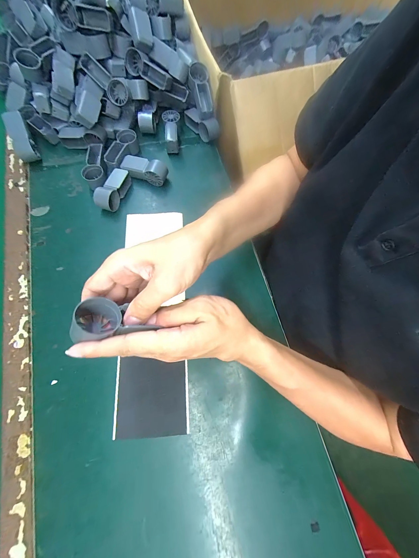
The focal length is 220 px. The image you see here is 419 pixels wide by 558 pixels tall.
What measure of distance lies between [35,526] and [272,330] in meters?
0.410

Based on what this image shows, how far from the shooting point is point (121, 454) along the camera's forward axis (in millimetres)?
301

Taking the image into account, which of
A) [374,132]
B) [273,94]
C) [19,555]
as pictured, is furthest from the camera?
[273,94]

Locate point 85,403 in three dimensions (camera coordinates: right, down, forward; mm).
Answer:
(-180, 180, 316)

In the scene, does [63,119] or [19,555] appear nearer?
[19,555]

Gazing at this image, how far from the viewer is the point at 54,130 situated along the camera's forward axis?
1.509 feet

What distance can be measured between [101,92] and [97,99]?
0.064 feet

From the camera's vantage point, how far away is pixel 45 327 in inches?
14.05

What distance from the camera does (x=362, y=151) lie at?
21.1 centimetres

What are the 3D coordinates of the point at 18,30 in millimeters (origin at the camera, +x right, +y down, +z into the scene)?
(-393, -511, 448)

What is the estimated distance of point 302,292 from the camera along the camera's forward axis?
33.8cm

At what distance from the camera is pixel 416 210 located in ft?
0.573

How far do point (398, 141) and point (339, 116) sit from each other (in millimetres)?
76

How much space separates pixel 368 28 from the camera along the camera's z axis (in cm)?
65.2

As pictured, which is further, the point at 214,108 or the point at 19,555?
the point at 214,108

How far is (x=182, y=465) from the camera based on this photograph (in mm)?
302

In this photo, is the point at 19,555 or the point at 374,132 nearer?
the point at 374,132

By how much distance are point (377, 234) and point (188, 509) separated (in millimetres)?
403

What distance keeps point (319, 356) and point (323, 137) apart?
286 mm

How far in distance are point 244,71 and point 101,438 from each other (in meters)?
1.058

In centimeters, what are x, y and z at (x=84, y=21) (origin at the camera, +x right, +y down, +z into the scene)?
(-23.5, -48.2, 40.8)

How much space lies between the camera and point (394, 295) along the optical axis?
0.691 feet

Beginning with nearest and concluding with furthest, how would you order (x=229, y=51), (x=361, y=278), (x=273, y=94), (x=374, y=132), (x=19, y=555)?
(x=374, y=132) < (x=361, y=278) < (x=19, y=555) < (x=273, y=94) < (x=229, y=51)
